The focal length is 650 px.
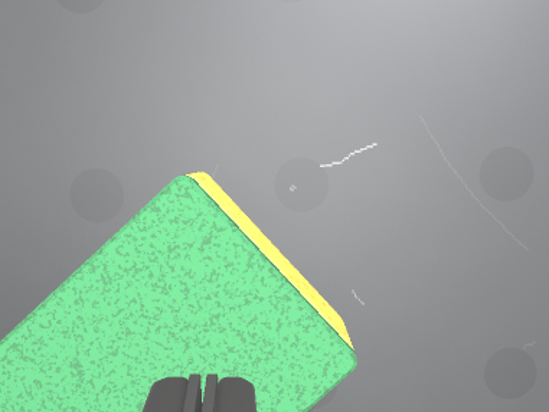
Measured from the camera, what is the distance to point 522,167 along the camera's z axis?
7.03 inches

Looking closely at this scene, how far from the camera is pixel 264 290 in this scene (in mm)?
146

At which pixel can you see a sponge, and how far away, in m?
(104,357), 0.147 m

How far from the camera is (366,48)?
17.7cm

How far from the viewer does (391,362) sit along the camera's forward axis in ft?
0.60

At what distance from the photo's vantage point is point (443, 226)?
0.18 metres

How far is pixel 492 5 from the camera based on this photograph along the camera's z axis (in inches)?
6.90

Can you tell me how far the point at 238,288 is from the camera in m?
0.15

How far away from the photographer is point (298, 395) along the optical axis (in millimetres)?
147
